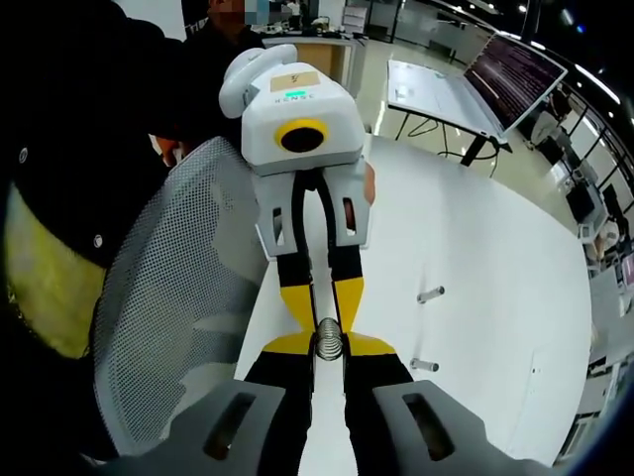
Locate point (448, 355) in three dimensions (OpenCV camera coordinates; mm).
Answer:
(188, 173, 246)

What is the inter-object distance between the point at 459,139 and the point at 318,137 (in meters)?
2.410

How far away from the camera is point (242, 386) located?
2.14 inches

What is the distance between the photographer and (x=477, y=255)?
0.322 meters

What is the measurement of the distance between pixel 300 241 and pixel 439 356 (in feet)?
0.895

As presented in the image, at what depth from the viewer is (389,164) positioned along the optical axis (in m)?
0.405

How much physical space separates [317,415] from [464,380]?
0.764 feet

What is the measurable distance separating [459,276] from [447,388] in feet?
0.620

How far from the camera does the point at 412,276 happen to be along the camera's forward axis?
30.1cm

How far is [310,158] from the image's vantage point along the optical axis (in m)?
0.124

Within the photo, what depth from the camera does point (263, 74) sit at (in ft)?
0.286

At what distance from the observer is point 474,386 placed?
0.218 metres

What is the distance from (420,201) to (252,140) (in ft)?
1.144

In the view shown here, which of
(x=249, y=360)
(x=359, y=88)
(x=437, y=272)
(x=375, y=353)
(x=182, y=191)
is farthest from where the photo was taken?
(x=359, y=88)

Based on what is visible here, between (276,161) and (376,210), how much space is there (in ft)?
0.850

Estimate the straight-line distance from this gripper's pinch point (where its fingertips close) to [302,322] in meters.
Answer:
0.025

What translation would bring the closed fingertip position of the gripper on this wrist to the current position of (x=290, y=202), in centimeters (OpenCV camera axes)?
(-2.8, -8.9, 1.8)

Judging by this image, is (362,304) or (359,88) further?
(359,88)

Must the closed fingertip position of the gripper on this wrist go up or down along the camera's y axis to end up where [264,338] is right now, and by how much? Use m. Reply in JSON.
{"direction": "down", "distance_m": 0.069}

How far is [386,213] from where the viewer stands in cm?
34.9

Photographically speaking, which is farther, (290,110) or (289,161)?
(289,161)

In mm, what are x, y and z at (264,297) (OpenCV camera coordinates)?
(-85, 77, 279)

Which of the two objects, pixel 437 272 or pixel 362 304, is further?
pixel 437 272

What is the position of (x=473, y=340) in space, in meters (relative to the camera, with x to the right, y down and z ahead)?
(0.243, 0.163, 0.255)

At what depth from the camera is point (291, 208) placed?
0.143m

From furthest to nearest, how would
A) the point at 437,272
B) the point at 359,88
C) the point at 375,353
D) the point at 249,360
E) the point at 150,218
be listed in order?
the point at 359,88 > the point at 437,272 > the point at 249,360 > the point at 150,218 > the point at 375,353

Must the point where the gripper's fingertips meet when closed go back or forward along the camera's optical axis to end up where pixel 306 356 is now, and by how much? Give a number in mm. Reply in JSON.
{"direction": "back", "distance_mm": 43}
